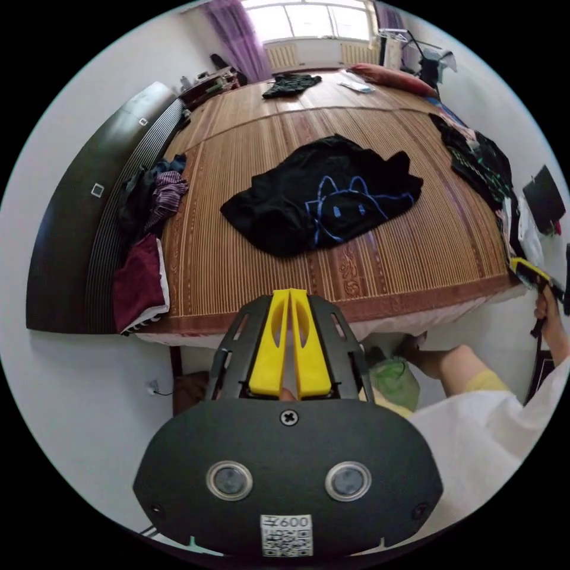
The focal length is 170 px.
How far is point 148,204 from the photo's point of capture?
0.723 metres

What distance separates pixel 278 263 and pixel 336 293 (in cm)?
24.7

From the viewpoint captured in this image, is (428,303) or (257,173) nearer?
(428,303)

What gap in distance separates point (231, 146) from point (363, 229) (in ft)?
3.099

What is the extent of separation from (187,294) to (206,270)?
0.146 metres

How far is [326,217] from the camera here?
59.3cm

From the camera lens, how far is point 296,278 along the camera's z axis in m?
0.616

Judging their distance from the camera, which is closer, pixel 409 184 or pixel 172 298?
pixel 409 184

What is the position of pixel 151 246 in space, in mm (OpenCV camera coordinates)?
(-674, -218, 659)

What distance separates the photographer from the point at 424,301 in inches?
20.33

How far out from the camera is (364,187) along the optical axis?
1.902ft

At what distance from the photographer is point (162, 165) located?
82.9 centimetres

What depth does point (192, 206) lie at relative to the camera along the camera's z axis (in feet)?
2.497

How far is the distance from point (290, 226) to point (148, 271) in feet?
2.188

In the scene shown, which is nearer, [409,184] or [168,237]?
[409,184]

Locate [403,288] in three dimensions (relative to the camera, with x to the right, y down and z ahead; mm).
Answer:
(436, -6, 539)

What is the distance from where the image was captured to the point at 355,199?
596mm

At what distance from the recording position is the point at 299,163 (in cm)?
64.5

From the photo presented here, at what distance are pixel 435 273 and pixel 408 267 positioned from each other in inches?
5.32

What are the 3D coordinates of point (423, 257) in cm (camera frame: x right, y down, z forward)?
(54.4, -12.7, 53.2)

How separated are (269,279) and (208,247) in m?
0.341
